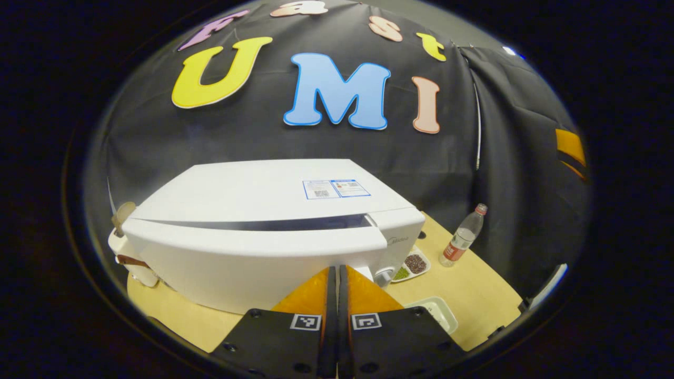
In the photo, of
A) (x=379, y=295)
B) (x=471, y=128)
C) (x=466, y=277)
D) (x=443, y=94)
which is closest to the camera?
(x=379, y=295)

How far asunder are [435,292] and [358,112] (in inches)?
26.33

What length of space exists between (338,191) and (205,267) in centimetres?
20.2

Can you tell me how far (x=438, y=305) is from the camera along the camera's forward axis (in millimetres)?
273

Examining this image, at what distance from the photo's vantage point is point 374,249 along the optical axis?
141 mm

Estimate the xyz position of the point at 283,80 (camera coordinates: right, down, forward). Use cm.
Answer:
(-16.2, -39.1, 38.8)

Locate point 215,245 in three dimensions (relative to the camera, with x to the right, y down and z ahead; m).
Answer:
(-0.105, 0.051, 0.111)

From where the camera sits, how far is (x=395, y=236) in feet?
0.616

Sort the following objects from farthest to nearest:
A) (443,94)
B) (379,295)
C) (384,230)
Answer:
(443,94) > (384,230) > (379,295)

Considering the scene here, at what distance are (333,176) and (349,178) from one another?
1.16 inches

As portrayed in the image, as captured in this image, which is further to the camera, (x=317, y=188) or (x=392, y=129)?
(x=392, y=129)

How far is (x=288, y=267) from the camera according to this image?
12.8 centimetres

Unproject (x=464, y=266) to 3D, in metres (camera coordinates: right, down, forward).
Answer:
(0.427, 0.279, 0.390)

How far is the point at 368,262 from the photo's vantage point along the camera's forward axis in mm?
147

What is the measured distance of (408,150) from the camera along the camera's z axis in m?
0.608

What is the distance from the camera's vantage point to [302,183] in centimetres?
25.8

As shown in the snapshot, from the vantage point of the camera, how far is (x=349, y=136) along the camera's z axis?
53.2 cm

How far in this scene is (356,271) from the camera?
0.125m

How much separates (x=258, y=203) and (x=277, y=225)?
4.8cm

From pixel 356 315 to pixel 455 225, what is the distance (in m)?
1.045

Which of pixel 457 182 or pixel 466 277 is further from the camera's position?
pixel 457 182

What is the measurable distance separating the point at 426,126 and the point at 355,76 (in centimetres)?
37.7

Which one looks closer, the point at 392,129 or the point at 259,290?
the point at 259,290
